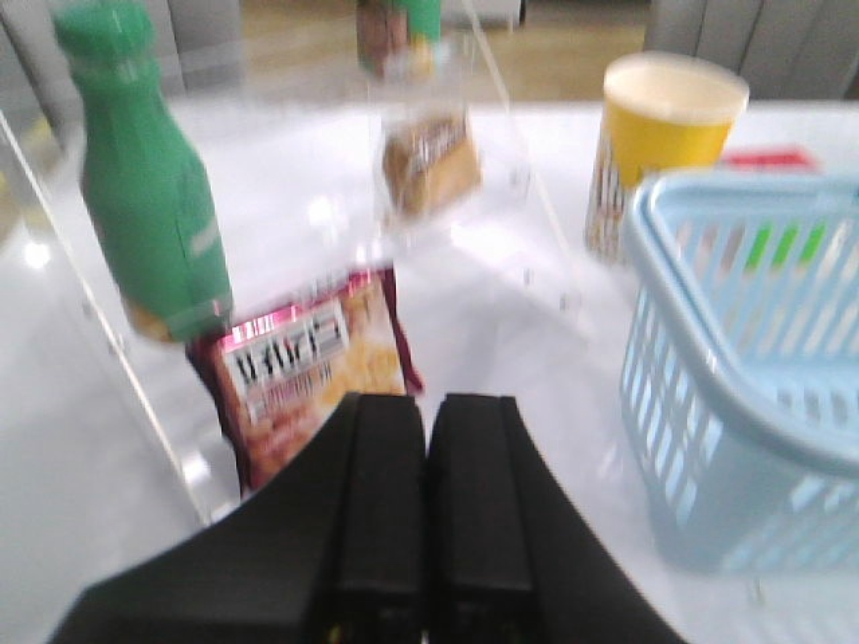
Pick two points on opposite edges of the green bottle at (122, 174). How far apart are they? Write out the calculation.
Actual span ~ 6.0 cm
Edges: (81, 188), (194, 150)
Apparent span = sqrt((194 - 81)**2 + (188 - 150)**2) = 119 px
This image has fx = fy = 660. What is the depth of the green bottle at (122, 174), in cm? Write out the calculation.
Depth = focal length * actual span / apparent span = 660 * 6.0 / 119 = 33.3 cm
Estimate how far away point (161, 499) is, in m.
0.449
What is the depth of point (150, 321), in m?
0.398
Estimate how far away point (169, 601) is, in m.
0.063
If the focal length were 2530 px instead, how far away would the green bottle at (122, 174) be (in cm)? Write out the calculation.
Depth = focal length * actual span / apparent span = 2530 * 6.0 / 119 = 127.6 cm
